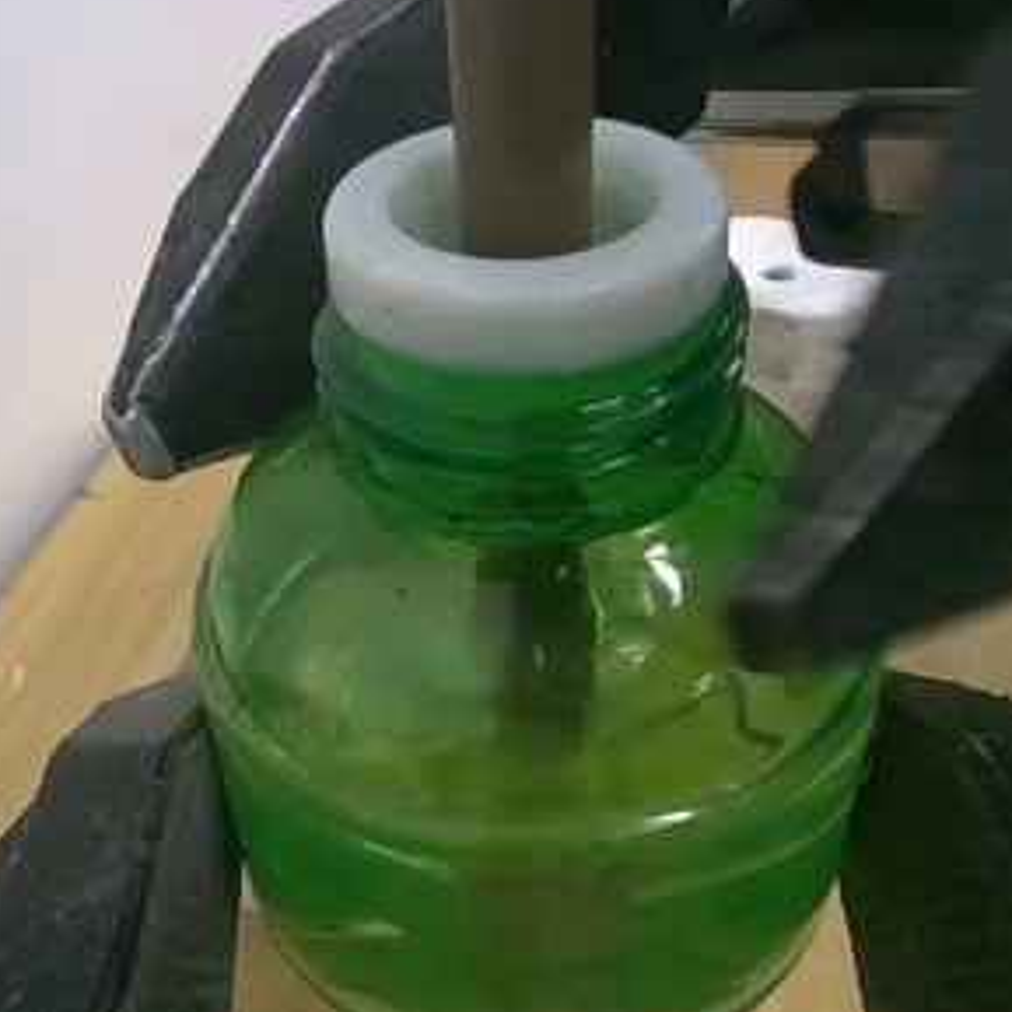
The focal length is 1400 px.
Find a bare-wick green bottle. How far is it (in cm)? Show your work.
Position in the image: (534, 772)
Opposite edges: (208, 704), (764, 523)
Size in pixels = sqrt((764 - 208)^2 + (704 - 523)^2) = 585 px
True size: about 3.3 cm
Distance from the camera = focal length * true size / size in pixels = 1400 * 3.3 / 585 = 7.9 cm
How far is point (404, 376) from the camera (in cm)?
7.0
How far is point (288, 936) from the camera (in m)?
0.09
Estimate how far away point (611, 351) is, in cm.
6.6
